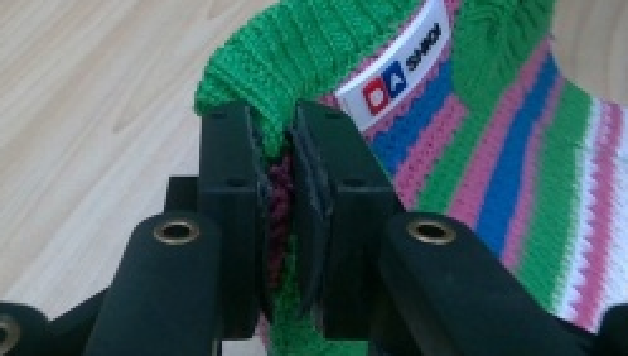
Next, the distance between the white label at pixel column 394, row 66 and point column 475, row 190. Give it in centimetres.
7.0 centimetres

depth check: point column 480, row 205 beyond the white label at pixel column 394, row 66? Reply YES or NO.
YES

how far away is point column 104, row 170 from the camera in this shot
Give it in centimetres.
21.9 centimetres

Seen from the camera, which is farther off, point column 397, row 208 or point column 84, row 102?
point column 84, row 102

Which one is more distant from the lens: point column 475, row 190 or point column 351, row 332?
point column 475, row 190

